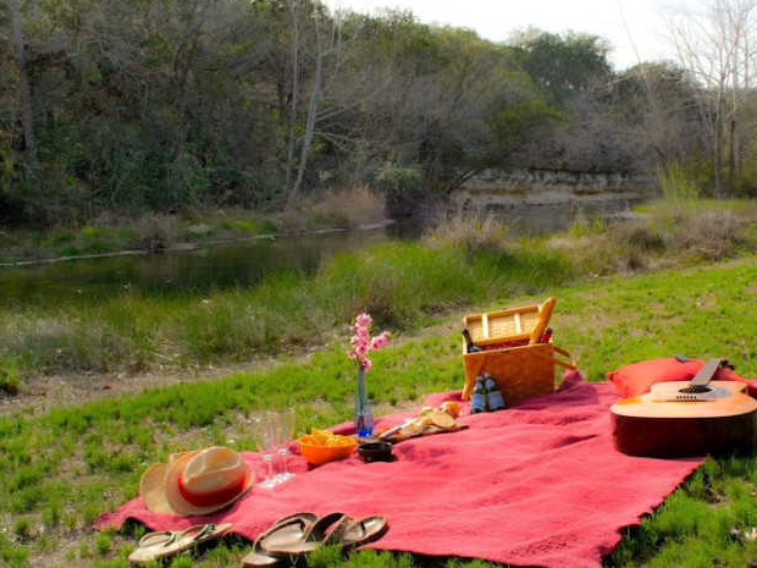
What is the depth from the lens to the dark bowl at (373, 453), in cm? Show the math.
Edges: (357, 451), (392, 449)
Physical span parallel to the image plane: about 22.6 cm
Span in pixels = sqrt((392 - 357)^2 + (451 - 449)^2) = 35 px
Focal length: about 800 px
Depth = focal length * physical span / span in pixels = 800 * 22.6 / 35 = 516.6 cm
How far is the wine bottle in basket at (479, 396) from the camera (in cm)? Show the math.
Edges: (478, 375), (479, 413)
Physical span parallel to the image plane: about 29.5 cm
Span in pixels = sqrt((479 - 478)^2 + (413 - 375)^2) = 38 px
Depth = focal length * physical span / span in pixels = 800 * 29.5 / 38 = 621.1 cm
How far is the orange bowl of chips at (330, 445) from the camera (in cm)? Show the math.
Edges: (299, 453), (354, 439)
Physical span parallel to the image plane: about 36.5 cm
Span in pixels = sqrt((354 - 299)^2 + (453 - 439)^2) = 57 px
Depth = focal length * physical span / span in pixels = 800 * 36.5 / 57 = 512.3 cm
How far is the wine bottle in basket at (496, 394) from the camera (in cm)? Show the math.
Edges: (485, 372), (498, 410)
Physical span parallel to the image plane: about 31.4 cm
Span in pixels = sqrt((498 - 485)^2 + (410 - 372)^2) = 40 px
Depth = focal length * physical span / span in pixels = 800 * 31.4 / 40 = 628.0 cm
